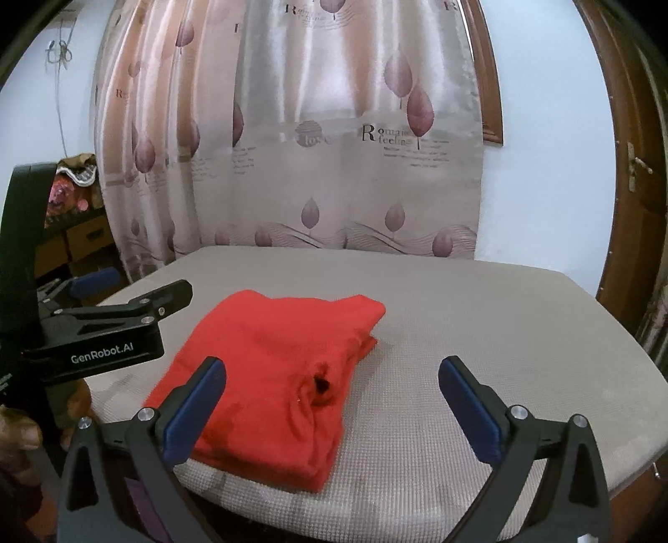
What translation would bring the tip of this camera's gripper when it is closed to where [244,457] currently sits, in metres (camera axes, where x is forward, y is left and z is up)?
(0.017, 0.066, -0.089)

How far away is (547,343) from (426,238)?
42.4 centimetres

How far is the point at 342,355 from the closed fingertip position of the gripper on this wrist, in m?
0.096

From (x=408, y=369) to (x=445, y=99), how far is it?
2.031 ft

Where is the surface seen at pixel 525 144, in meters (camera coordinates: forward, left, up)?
(0.468, -0.513, 0.367)

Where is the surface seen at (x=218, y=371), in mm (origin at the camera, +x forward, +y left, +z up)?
(99, 50, -39)

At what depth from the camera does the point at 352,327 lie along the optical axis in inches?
10.13

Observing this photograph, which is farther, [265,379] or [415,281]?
[415,281]

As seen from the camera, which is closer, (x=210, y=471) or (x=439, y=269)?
(x=210, y=471)

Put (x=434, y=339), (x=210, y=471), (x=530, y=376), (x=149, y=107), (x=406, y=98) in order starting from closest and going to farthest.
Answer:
(x=210, y=471), (x=530, y=376), (x=434, y=339), (x=406, y=98), (x=149, y=107)

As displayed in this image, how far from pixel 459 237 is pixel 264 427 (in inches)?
25.29

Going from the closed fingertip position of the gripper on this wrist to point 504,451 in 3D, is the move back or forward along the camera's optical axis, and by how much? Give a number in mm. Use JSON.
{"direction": "back", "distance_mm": 78}

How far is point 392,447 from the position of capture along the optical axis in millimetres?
189

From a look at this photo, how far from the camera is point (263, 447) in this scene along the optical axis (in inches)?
5.90

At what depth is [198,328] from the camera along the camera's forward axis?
27.3 cm

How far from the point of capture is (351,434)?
205 millimetres

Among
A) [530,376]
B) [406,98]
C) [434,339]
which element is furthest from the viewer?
[406,98]

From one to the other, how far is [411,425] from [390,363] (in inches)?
3.76

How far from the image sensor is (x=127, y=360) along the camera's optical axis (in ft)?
0.304

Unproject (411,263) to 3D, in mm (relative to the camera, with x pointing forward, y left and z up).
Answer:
(605, -187, 46)

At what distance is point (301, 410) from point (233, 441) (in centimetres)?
5.9

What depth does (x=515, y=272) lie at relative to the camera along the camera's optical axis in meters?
0.548

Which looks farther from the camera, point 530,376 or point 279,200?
point 279,200

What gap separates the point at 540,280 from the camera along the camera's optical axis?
0.503 meters

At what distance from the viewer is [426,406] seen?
0.751 feet

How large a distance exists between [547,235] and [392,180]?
48.8cm

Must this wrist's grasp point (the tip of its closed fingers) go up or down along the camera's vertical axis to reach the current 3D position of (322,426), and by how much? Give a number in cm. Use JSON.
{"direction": "down", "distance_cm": 7.6}
